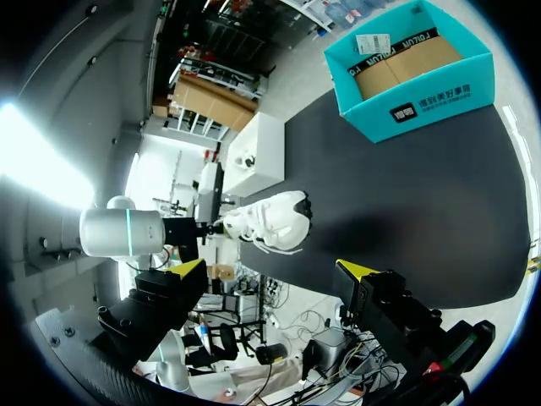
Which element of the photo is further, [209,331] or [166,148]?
[166,148]

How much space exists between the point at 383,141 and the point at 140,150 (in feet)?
17.66

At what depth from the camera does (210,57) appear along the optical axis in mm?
2531

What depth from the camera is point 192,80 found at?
2.61 metres

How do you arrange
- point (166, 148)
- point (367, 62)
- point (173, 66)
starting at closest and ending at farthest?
1. point (367, 62)
2. point (173, 66)
3. point (166, 148)

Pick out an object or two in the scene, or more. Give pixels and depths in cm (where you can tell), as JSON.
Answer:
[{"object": "held shoe", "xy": [271, 220], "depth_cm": 30.7}, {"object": "teal box", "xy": [413, 75]}, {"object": "white shoebox", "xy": [259, 152], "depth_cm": 68.6}]

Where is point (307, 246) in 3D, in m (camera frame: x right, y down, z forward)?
(0.116, 0.154, 0.566)

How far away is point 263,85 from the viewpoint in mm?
3097

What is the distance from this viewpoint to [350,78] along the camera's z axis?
0.43m

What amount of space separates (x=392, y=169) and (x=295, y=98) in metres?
2.30

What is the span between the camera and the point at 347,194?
0.47m

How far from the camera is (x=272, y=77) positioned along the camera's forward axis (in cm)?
298.8

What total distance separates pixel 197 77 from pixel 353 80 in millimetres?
3373

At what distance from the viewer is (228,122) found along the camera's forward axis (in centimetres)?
365.2

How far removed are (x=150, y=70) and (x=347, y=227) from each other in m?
4.70

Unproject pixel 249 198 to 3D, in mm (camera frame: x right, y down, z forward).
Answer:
(-122, -7, 990)

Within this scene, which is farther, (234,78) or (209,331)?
(234,78)

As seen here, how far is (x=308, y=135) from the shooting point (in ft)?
2.12
